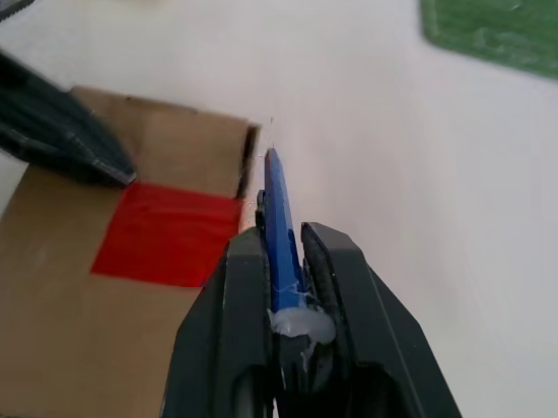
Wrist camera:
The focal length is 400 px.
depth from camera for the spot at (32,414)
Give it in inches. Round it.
Its depth is about 4 inches.
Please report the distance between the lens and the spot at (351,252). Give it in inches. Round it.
The camera is 3 inches from the spot at (351,252).
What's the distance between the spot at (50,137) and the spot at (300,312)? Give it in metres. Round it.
Around 0.14 metres, point to point.
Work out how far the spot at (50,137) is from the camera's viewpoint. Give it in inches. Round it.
Looks like 6 inches.
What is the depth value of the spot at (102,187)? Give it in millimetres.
Estimated at 164 millimetres.
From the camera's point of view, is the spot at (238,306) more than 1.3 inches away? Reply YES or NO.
YES
